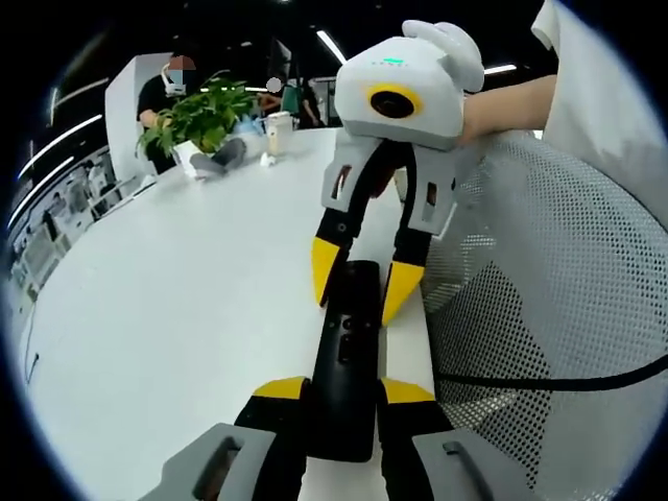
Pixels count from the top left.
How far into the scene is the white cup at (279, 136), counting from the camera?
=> 50 centimetres
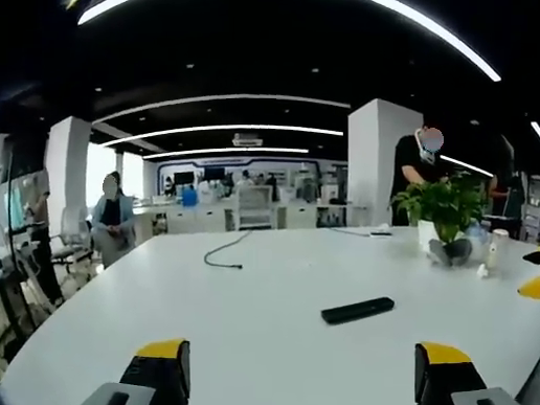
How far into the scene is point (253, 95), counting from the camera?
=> 326 centimetres
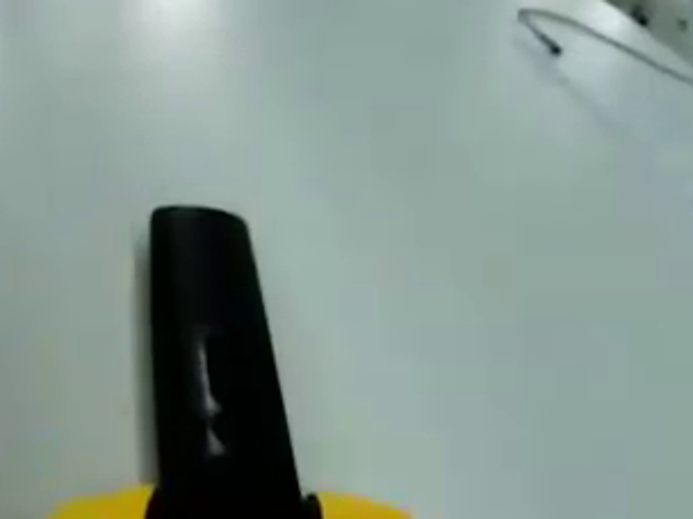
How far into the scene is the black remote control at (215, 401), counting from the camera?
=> 11 centimetres
